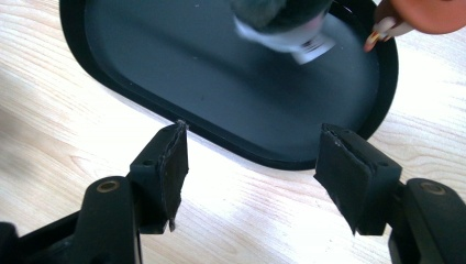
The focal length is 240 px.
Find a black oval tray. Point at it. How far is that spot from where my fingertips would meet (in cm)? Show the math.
Where the fingertips would meet: at (251, 145), depth ≈ 11.2 cm
Black oval tray: at (109, 81), depth ≈ 23.0 cm
Forward = object depth - fingertip depth = 23.0 - 11.2 = 11.8 cm
Right of the fingertips ≈ -12.8 cm
Down from the fingertips ≈ -5.5 cm
Distance = √(forward² + right² + down²) = √(11.8² + (-12.8)² + (-5.5)²) = 18.3 cm
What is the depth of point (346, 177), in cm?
8.1
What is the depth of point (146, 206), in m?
0.072
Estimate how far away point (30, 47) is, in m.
0.254
